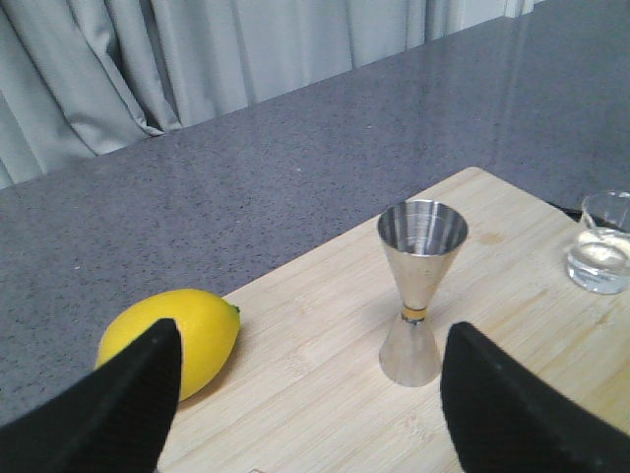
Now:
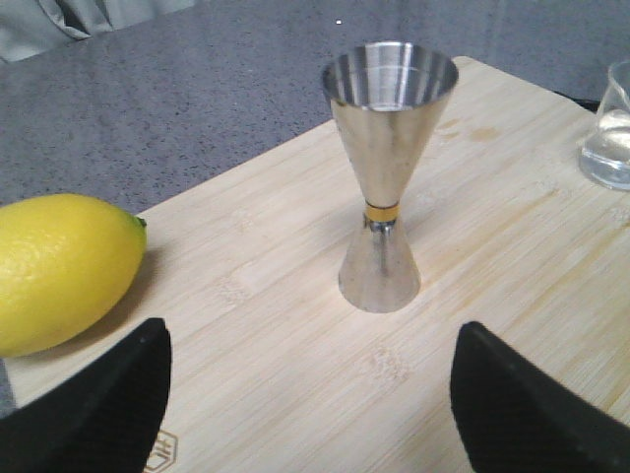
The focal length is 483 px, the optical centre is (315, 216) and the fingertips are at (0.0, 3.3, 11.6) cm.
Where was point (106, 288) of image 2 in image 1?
[216, 360]
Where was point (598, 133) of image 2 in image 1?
[578, 246]
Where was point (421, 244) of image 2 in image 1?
[442, 331]
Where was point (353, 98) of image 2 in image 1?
[398, 235]
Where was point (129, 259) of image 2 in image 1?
[230, 338]
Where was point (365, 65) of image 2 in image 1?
[405, 213]
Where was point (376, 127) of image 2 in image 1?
[414, 264]
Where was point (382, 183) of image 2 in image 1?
[416, 295]
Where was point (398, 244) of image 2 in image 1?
[426, 335]
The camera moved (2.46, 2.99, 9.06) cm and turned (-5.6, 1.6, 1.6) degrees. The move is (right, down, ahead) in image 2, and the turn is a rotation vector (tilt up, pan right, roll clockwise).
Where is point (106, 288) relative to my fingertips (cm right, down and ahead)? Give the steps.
Match in image 1: (216, 360)
Lens distortion: small
Corrected for the turn = (216, 360) rotated by (5.6, -1.6, -1.6) degrees = (208, 313)
Disparity in x = 208 - 106 = 102 px
Pixels from centre = 208 - 315 = -107 px
Depth = (focal length × move right - pixels from centre × move ahead) / disparity = (483 × 2.46 - (-107) × 9.06) / 102 = (1188.18 - (-969.42)) / 102 = 2157.6 / 102 = 21.2 cm
Right of the camera = (x - centre x) × depth / focal length = (106 - 315) × 21.2 / 483 = -9.2 cm
Down from the camera = (y - centre y) × depth / focal length = (288 - 216) × 21.2 / 483 = 3.2 cm
From the fingertips = (right, down, depth) - fingertips = (-9.2, 3.2, 21.2) - (0.0, 3.3, 11.6) = (-9.2, -0.1, 9.6) cm
Between the fingers? no
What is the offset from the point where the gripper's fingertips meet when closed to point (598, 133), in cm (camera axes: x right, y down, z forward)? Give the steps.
Match in image 1: (578, 246)
Lens distortion: small
Corrected for the turn = (578, 246) rotated by (5.6, -1.6, -1.6) degrees = (561, 192)
Disparity in y = 192 - 133 = 59 px
Pixels from centre = 192 - 216 = -24 px
Depth = (focal length × move down - pixels from centre × move ahead) / disparity = (483 × 2.99 - (-24) × 9.06) / 59 = (1444.17 - (-217.44)) / 59 = 1661.61 / 59 = 28.2 cm
Right of the camera ≈ 16.3 cm
Down from the camera ≈ -4.8 cm
From the fingertips = (right, down, depth) - fingertips = (16.3, -4.8, 28.2) - (0.0, 3.3, 11.6) = (16.3, -8.1, 16.6) cm
Between the fingers? no
